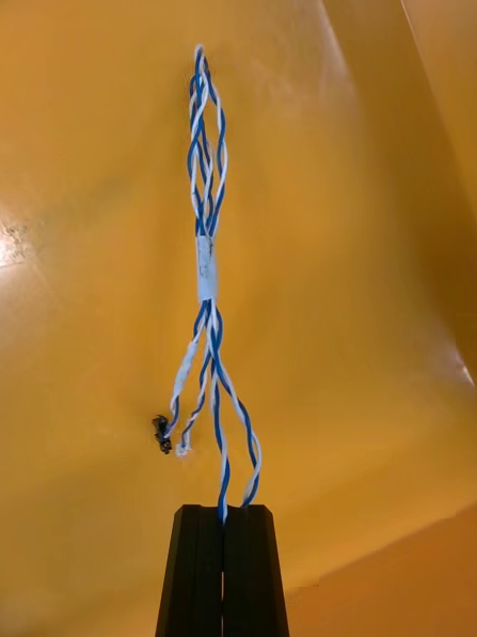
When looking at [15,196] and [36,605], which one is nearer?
[15,196]

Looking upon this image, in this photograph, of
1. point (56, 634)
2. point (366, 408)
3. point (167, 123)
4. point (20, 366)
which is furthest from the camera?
point (56, 634)

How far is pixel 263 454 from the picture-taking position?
7.17 inches

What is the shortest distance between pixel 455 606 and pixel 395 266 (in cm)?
14.2

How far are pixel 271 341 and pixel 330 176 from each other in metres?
0.064

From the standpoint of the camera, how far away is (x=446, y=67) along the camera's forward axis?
0.140 m

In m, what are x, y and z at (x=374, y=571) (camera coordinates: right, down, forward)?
(0.064, 0.120, 0.201)

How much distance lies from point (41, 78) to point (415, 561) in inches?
9.71

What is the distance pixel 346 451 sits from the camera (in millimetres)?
186

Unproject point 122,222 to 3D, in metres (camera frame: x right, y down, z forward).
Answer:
(-0.041, -0.034, 0.146)

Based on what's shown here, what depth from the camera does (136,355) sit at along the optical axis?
0.162m

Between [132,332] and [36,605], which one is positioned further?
[36,605]

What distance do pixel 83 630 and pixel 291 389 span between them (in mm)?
161

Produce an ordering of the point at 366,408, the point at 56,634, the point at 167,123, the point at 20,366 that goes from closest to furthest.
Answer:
the point at 167,123 < the point at 20,366 < the point at 366,408 < the point at 56,634

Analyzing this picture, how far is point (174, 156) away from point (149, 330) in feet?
0.208

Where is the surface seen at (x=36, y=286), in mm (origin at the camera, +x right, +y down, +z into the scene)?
(-73, -11, 150)

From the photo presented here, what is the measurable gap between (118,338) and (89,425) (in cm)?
4.0

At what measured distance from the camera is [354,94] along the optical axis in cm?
14.1

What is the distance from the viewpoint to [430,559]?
19.4 cm

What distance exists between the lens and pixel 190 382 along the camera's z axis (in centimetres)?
16.8

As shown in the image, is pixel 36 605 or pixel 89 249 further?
pixel 36 605

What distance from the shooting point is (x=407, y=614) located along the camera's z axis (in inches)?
7.13

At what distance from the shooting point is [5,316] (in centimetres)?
15.2
